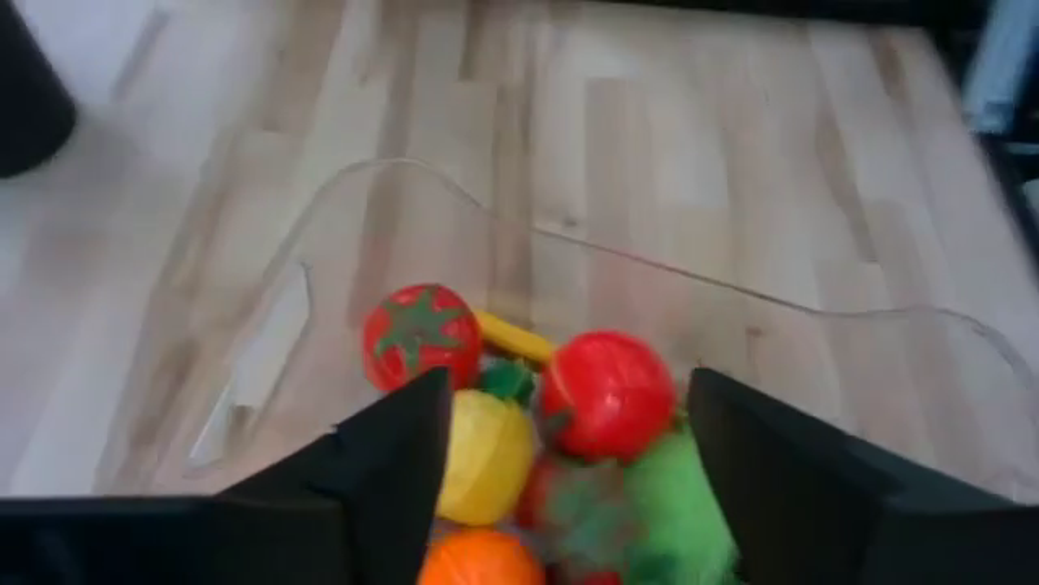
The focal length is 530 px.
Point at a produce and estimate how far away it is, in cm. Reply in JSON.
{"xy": [492, 428], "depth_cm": 21.5}
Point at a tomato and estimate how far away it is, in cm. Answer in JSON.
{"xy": [419, 325], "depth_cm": 22.9}
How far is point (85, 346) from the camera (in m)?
0.265
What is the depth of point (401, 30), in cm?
38.2
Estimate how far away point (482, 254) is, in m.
0.306
